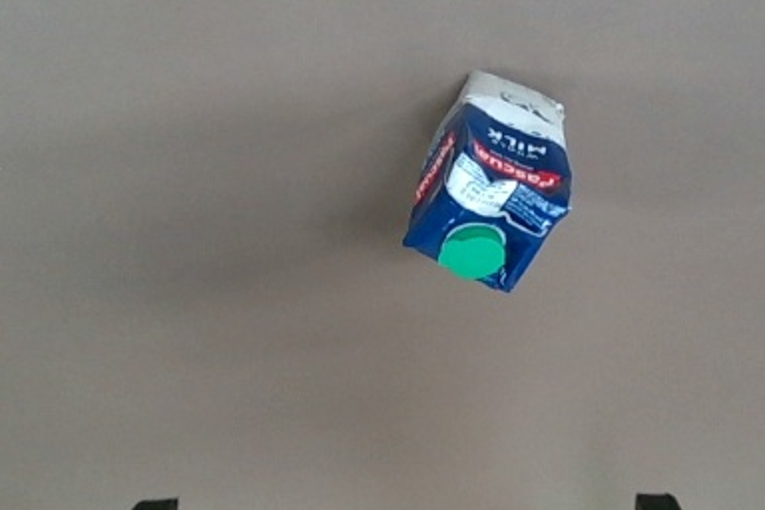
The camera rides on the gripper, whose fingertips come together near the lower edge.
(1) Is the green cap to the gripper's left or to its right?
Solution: Right.
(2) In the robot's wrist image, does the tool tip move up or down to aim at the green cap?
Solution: Up.
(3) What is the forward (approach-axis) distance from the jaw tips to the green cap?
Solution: Approx. 238 mm.
